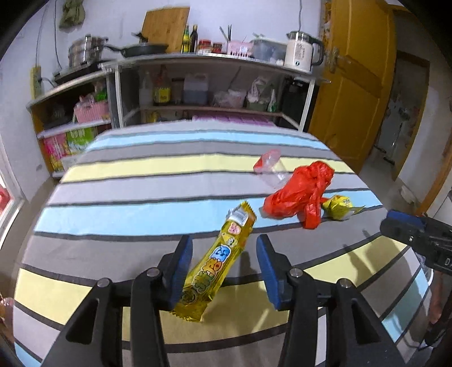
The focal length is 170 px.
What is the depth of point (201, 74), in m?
0.893
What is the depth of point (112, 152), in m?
0.265
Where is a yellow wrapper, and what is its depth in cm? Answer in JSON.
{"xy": [215, 262], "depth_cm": 11.7}
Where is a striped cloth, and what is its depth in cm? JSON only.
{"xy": [127, 220], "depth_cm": 16.6}
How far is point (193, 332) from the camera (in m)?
0.096
